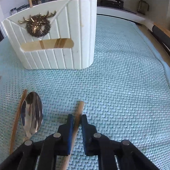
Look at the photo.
<question>Between the cream ribbed utensil holder located at (55, 51) and pixel (132, 77), how much farther out is the latter in m?</question>
<answer>Pixel (132, 77) sits 0.034 metres further back.</answer>
<question>At what distance from the camera does pixel (147, 70) appear in m?</question>
<answer>Pixel (147, 70) sits about 0.183 metres away.</answer>
<question>Check if pixel (106, 22) is closer to camera than pixel (94, 18).</question>
<answer>No</answer>
<question>Guess how far pixel (10, 73) is from the lens. Answer in m.</question>
<answer>0.173 metres.</answer>
<question>I want to know how far pixel (51, 85) is from the camera. Answer in m.</question>
<answer>Close to 0.153 metres.</answer>
<question>What depth does the camera see pixel (130, 103) at in m?</question>
<answer>Its depth is about 0.136 metres.</answer>
<question>Compute the norm of the vector from the cream ribbed utensil holder located at (55, 51) to pixel (106, 22). Answer in m.</question>
<answer>Roughly 0.361 metres in a straight line.</answer>
